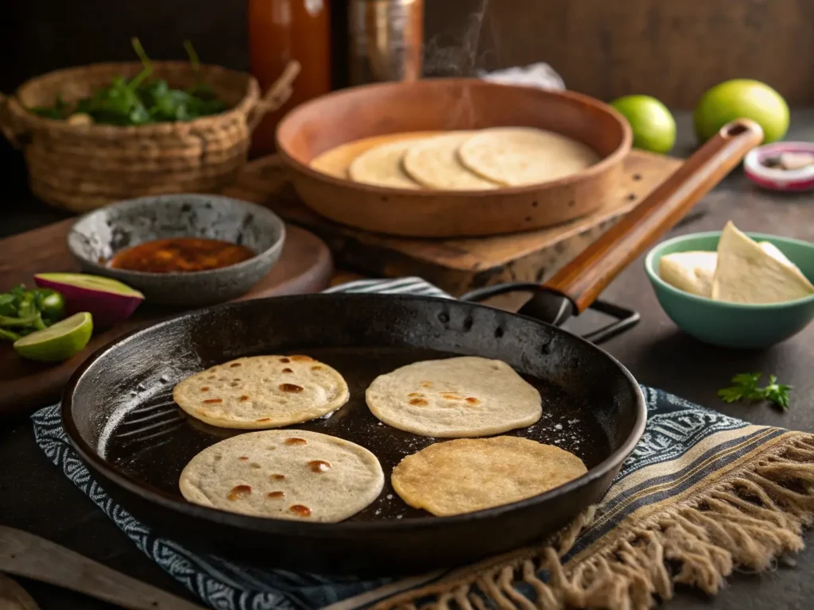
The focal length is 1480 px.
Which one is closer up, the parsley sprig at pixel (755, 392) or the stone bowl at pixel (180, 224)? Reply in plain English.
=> the parsley sprig
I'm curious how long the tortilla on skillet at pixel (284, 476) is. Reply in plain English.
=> Maybe 10.0 cm.
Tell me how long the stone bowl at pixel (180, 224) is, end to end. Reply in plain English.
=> Somewhere around 14.3 cm.
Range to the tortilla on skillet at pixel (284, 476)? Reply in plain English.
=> The camera is 73.1 cm from the tortilla on skillet at pixel (284, 476).
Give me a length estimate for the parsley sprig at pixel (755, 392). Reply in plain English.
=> 4.1 cm.
